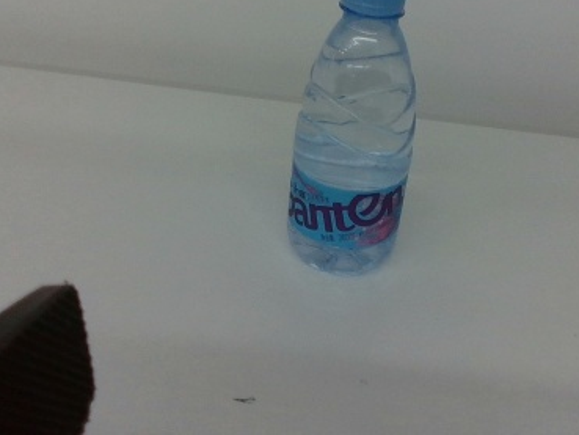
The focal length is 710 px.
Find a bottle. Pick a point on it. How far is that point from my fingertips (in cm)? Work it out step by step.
Where the fingertips would meet: at (369, 347), depth ≈ 11.9 cm
Bottle: at (353, 146), depth ≈ 34.9 cm
Ahead = object depth - fingertip depth = 34.9 - 11.9 = 23.0 cm
Right of the fingertips ≈ 0.7 cm
Down from the fingertips ≈ -3.6 cm
Straight-line distance = √(ahead² + right² + down²) = √(23.0² + 0.7² + (-3.6)²) = 23.3 cm
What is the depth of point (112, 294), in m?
0.37
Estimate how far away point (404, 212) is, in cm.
47.8
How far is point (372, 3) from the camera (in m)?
0.32
